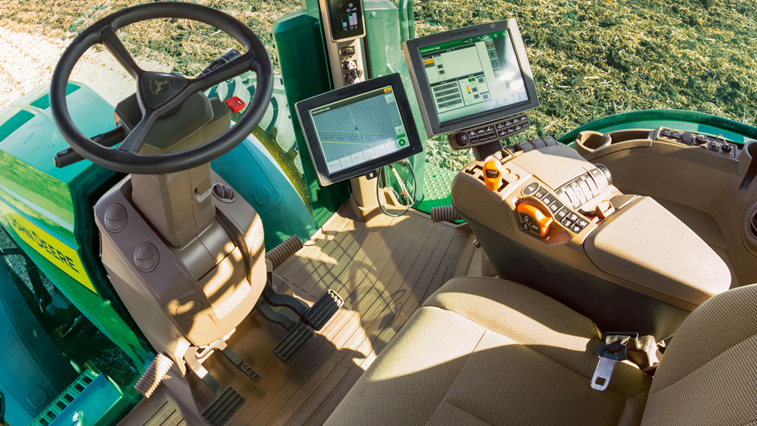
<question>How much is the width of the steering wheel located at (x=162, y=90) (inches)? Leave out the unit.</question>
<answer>14.4</answer>
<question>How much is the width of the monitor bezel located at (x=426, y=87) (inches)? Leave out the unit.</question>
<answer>11.0</answer>
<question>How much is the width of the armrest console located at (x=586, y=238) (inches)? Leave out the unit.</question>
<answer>11.1</answer>
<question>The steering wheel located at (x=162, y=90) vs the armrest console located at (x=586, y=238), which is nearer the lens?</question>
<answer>steering wheel</answer>
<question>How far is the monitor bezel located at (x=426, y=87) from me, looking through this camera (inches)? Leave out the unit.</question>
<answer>53.9</answer>
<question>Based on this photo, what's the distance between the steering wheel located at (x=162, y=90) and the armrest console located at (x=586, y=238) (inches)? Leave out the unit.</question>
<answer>32.9</answer>
